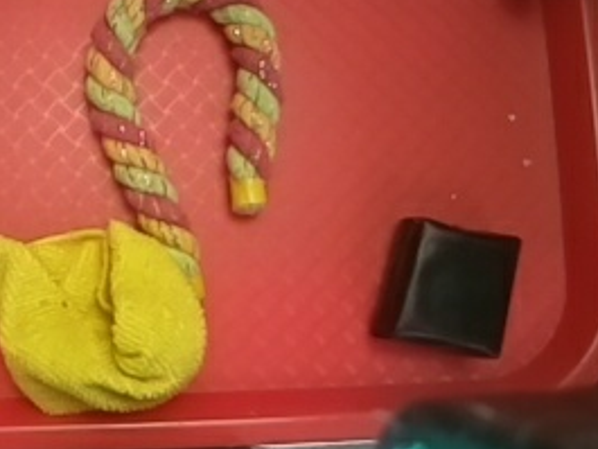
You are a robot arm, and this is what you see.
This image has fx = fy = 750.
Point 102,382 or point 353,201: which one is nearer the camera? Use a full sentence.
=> Of point 102,382 and point 353,201, the one in front from the camera's view is point 102,382.
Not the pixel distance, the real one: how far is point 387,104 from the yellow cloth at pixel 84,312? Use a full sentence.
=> The Euclidean distance from point 387,104 to the yellow cloth at pixel 84,312 measures 144 millimeters.
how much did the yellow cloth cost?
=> I can't tell the cloth's price from the photo.
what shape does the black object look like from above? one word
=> Square
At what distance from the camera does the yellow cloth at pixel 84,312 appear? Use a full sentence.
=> From the viewpoint of this photo, the yellow cloth at pixel 84,312 is 252 millimeters away.
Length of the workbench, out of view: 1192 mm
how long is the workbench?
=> The workbench is 1192 mm long.
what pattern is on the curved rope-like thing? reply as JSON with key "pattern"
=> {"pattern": "twisted diagonal stripes"}
